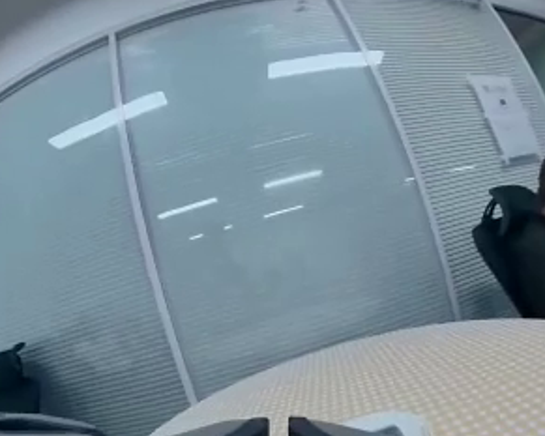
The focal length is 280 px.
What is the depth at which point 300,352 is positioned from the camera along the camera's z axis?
3.052ft

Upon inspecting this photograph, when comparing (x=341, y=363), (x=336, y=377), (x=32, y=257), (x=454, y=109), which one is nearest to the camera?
(x=336, y=377)

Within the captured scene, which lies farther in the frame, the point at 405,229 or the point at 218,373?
the point at 405,229

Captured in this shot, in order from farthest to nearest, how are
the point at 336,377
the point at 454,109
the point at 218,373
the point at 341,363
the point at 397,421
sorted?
the point at 454,109, the point at 218,373, the point at 341,363, the point at 336,377, the point at 397,421

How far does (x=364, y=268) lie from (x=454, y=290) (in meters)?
0.40

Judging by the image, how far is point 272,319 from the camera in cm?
95.6

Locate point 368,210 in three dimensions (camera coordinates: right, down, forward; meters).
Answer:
(0.364, -0.036, 1.062)

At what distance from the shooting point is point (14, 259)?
38.52 inches

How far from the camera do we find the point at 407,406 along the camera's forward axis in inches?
14.34

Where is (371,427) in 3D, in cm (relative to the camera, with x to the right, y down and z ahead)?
(15.0, 30.4, 33.0)

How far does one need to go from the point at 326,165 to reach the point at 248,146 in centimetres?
30.9

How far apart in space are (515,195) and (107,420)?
5.703ft

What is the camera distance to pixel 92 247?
1.00m

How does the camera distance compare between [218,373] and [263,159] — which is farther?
[263,159]

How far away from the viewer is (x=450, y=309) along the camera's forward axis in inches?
38.56

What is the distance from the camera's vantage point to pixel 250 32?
1245 mm

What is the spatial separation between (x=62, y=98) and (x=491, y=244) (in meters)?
1.82

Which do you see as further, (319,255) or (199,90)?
(199,90)

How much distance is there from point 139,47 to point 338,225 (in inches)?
47.89

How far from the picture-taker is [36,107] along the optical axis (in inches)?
45.14

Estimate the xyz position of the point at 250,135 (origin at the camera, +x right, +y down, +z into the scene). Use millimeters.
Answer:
(-87, -323, 1116)

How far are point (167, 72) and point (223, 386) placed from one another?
131.4 cm

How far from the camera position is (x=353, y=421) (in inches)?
14.23
